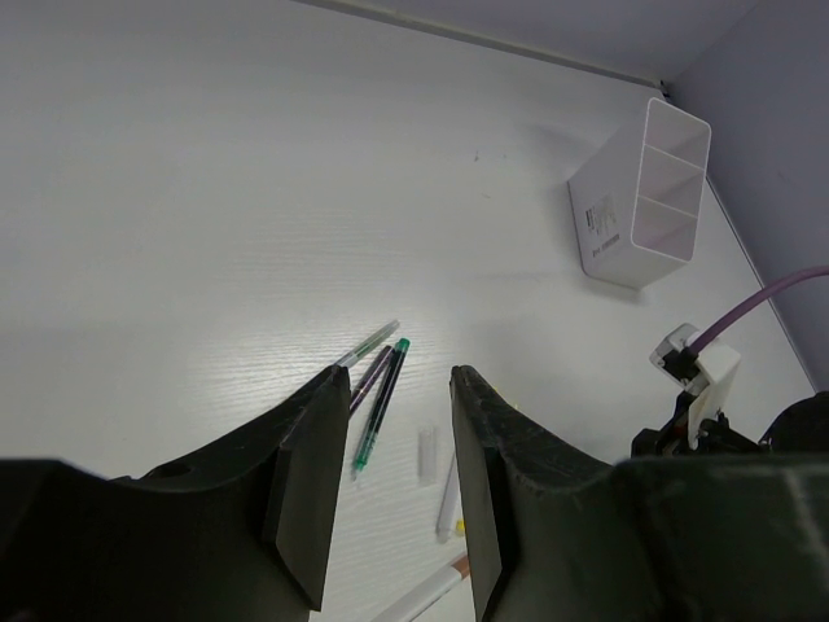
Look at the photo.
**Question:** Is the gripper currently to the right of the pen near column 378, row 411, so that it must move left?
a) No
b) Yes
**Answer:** b

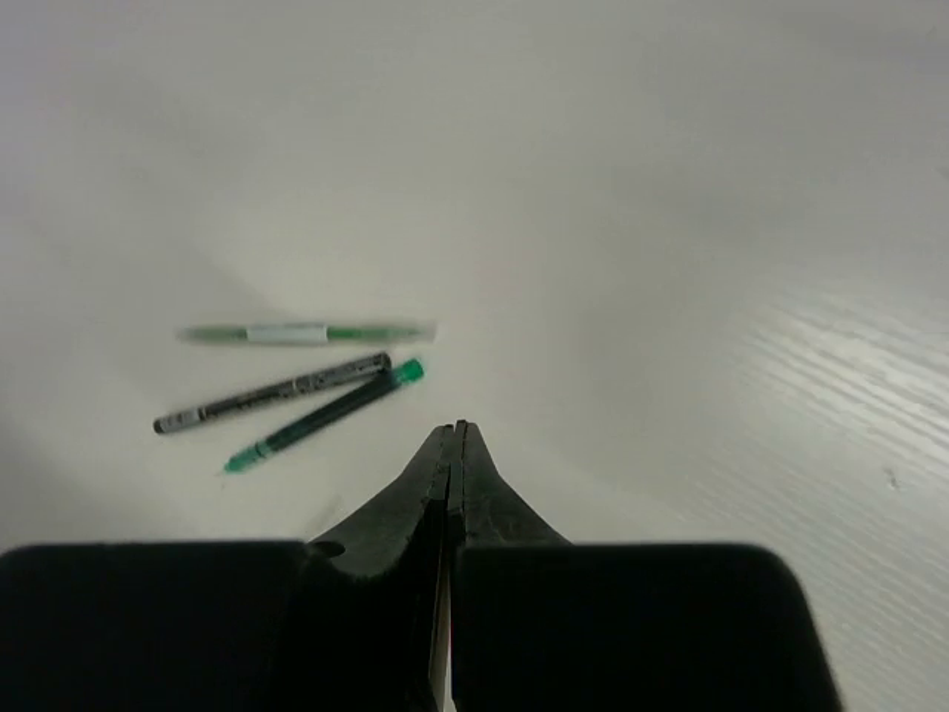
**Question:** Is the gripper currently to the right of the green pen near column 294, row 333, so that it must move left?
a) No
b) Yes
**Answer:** b

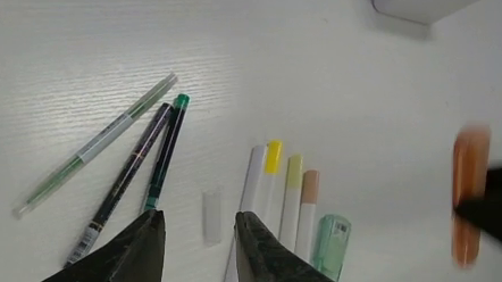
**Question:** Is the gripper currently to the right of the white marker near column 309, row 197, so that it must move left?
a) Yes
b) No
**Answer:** b

